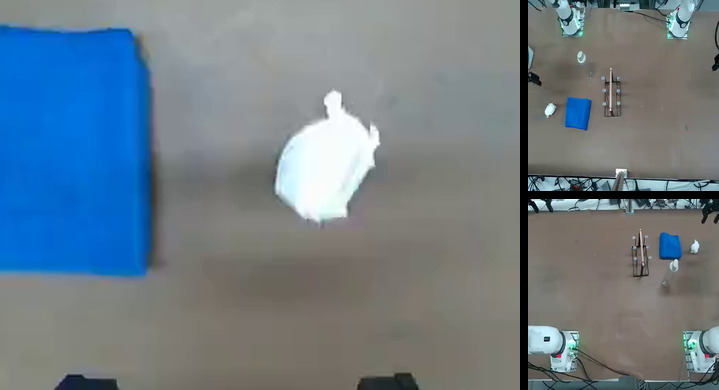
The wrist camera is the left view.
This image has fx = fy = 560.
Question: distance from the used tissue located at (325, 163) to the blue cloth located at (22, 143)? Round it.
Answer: ~22 cm

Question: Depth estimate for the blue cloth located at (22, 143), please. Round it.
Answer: Looks like 41 cm.

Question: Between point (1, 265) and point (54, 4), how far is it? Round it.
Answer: It's about 20 cm.

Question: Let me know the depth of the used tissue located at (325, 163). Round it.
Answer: Looks like 40 cm.

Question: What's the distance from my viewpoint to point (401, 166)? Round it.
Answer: The depth is 44 cm.

